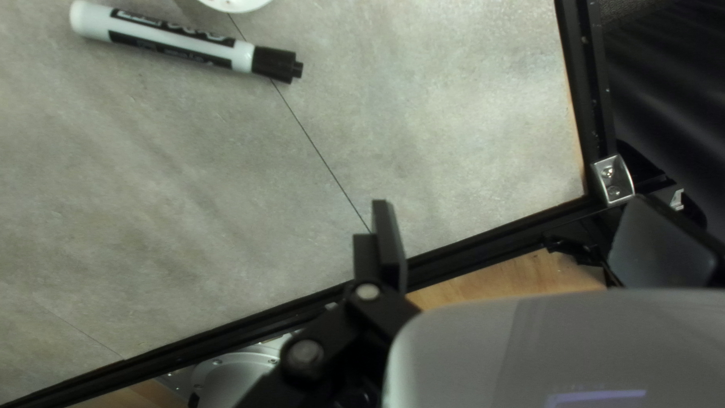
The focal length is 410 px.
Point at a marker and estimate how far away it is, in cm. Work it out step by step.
Pixel: (102, 23)
Edge pixels: (182, 57), (189, 28)
Size in the image = √((189 - 182)² + (57 - 28)²) = 30 px
True size ≈ 1.6 cm
Distance = focal length · true size / size in the image = 410 · 1.6 / 30 = 21.9 cm
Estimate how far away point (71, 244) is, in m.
0.323
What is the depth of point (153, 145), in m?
0.271
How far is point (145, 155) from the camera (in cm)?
27.6
